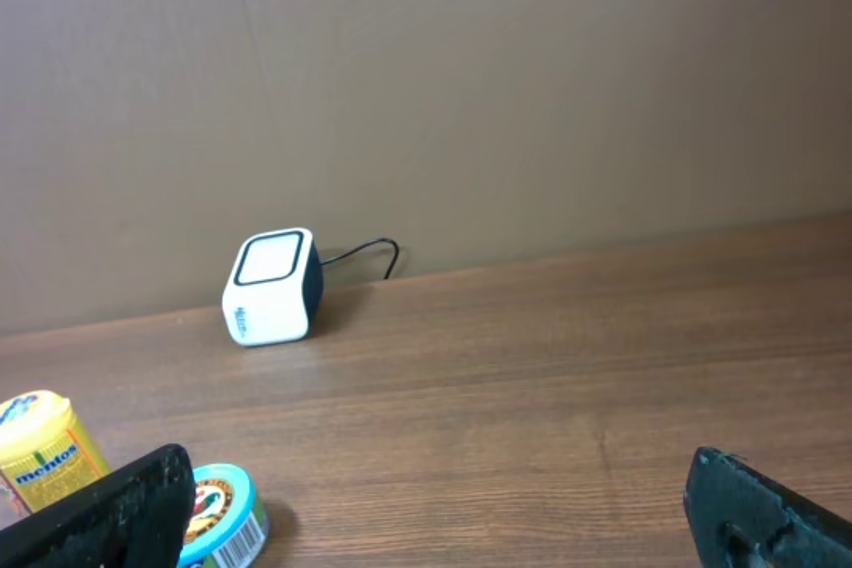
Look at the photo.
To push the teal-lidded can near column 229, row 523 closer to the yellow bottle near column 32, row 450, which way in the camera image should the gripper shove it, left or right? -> left
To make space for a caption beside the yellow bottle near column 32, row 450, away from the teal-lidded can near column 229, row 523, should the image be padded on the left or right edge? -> left
